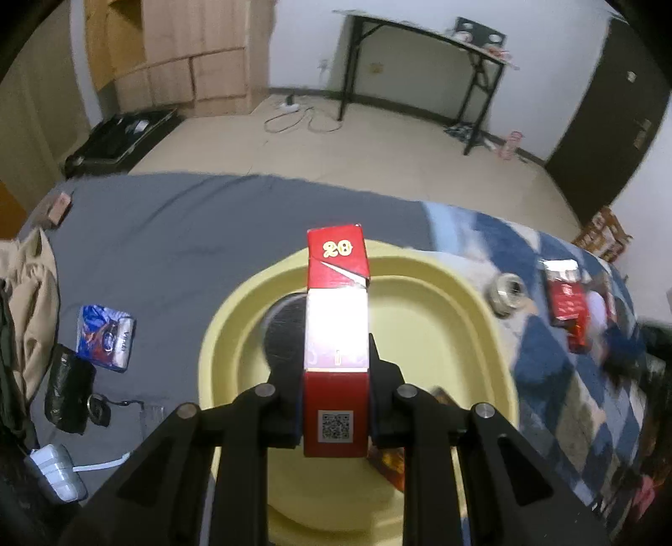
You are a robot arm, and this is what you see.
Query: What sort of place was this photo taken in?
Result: An indoor room with a tiled floor
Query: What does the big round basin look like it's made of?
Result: Plastic
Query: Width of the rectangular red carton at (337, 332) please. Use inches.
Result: 0.9 inches.
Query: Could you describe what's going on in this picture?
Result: A black gripper holds a narrow box above a wide, round container on a covered surface, with assorted small items scattered to either side. Behind it are a pale tiled floor, a small table against a white wall, wooden furniture and a dark door.
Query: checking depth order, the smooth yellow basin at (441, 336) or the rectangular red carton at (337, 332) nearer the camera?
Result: The rectangular red carton.
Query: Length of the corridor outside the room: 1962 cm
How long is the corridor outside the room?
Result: 1962 cm
